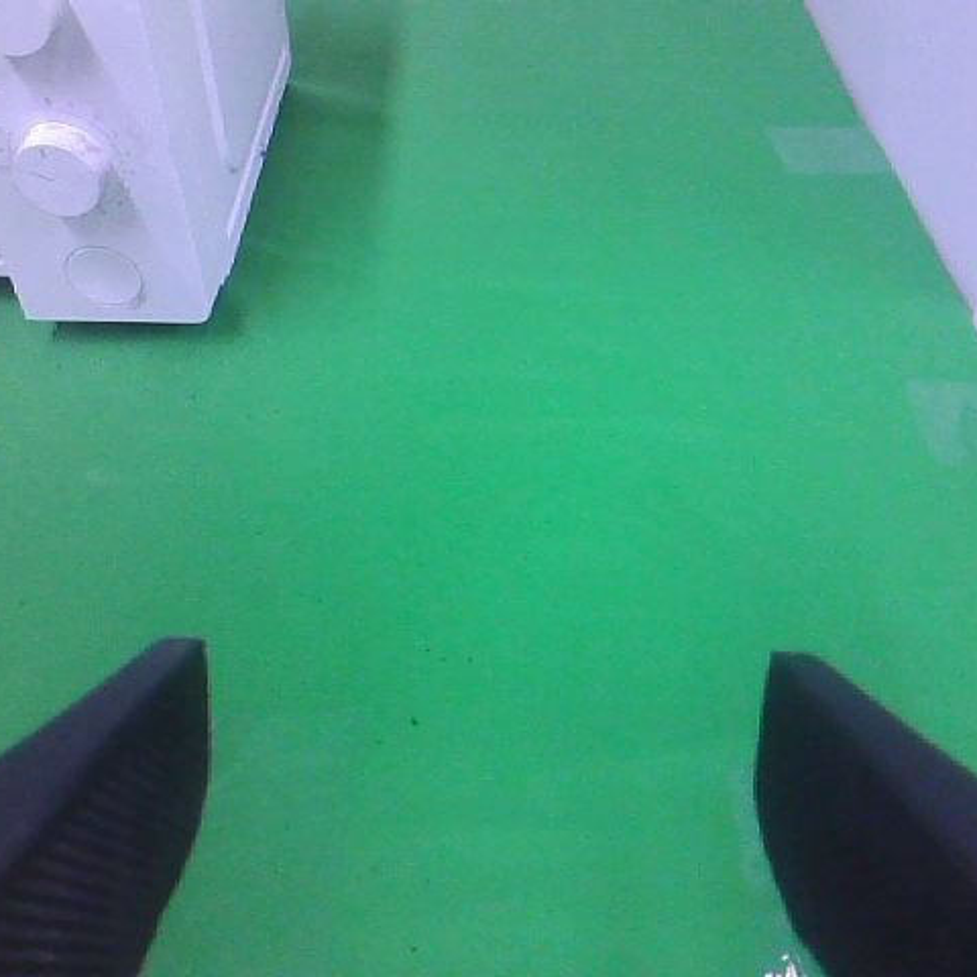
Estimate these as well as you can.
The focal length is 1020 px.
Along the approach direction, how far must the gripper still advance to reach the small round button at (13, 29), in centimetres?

about 32.3 centimetres

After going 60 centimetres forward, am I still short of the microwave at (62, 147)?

no

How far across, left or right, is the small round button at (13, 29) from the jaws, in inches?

6.9 inches to the left

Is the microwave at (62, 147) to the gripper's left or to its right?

left

